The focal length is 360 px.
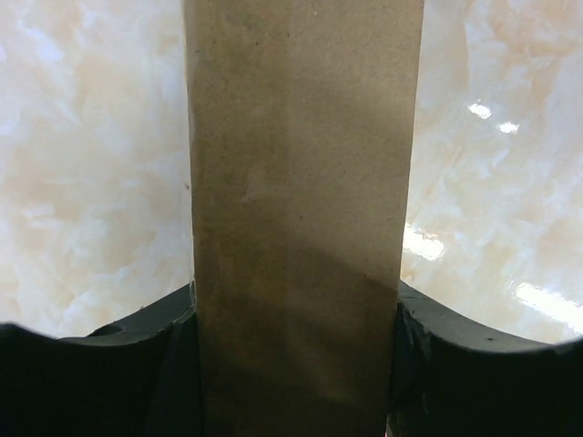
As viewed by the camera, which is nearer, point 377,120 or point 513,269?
point 377,120

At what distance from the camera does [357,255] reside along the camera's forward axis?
85 millimetres

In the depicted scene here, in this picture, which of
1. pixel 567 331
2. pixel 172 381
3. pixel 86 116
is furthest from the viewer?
pixel 567 331

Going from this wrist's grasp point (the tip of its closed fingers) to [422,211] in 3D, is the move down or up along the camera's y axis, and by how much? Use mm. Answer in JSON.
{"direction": "up", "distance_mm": 23}

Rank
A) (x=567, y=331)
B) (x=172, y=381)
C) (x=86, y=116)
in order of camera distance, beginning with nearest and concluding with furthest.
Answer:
1. (x=172, y=381)
2. (x=86, y=116)
3. (x=567, y=331)

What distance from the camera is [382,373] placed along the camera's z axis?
9.2 centimetres

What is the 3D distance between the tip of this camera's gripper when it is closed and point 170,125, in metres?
0.090

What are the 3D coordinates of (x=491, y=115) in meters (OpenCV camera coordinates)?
(0.093, -0.050, 0.168)

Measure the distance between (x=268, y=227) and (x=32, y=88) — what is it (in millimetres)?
157

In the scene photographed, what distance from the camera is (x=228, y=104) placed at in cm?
7.6

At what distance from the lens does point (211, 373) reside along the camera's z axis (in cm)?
9.0

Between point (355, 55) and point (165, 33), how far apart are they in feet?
0.400

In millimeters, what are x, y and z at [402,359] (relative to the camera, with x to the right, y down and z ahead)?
(26, 34, 87)

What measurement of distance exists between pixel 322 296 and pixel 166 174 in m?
0.119

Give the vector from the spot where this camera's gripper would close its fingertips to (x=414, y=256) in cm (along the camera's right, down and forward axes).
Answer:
(6.0, 0.0, 3.5)

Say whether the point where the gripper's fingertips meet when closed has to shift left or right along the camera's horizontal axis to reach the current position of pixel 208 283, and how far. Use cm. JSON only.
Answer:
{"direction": "left", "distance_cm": 2.2}

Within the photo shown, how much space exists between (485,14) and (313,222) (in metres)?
0.146

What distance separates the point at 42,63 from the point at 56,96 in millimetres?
15

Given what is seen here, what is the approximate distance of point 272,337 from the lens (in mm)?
88

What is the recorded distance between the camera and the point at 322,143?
3.10 inches

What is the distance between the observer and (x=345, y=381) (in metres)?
0.092

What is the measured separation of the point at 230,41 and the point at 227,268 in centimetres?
5.0

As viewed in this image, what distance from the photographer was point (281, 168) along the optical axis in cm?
7.9

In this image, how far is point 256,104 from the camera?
76mm

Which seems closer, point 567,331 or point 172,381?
point 172,381

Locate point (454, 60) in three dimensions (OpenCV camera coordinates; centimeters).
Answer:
(7.3, -7.3, 16.3)

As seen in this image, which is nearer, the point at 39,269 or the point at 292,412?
the point at 292,412
